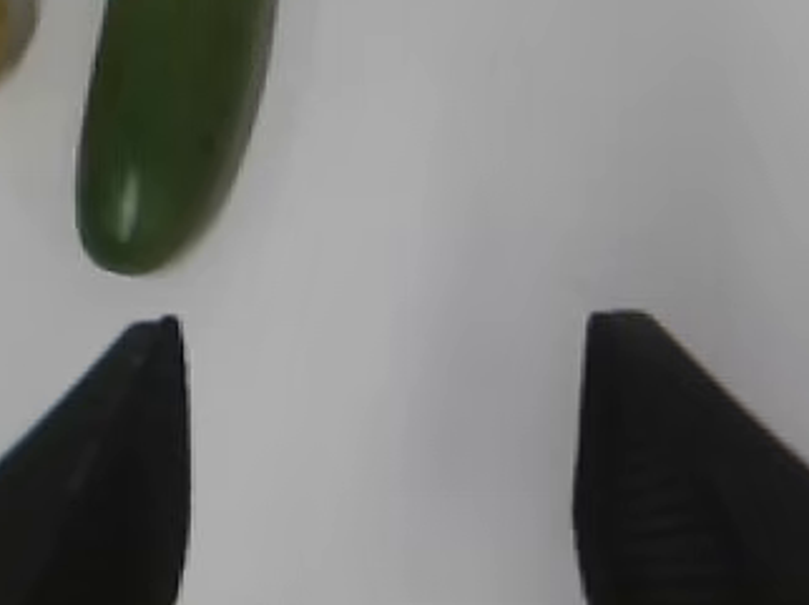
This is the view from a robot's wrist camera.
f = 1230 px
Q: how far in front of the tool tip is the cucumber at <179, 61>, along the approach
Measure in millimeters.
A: 248
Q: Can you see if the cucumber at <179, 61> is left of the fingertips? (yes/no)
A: Yes.
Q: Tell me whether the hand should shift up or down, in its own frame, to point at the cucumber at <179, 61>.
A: down
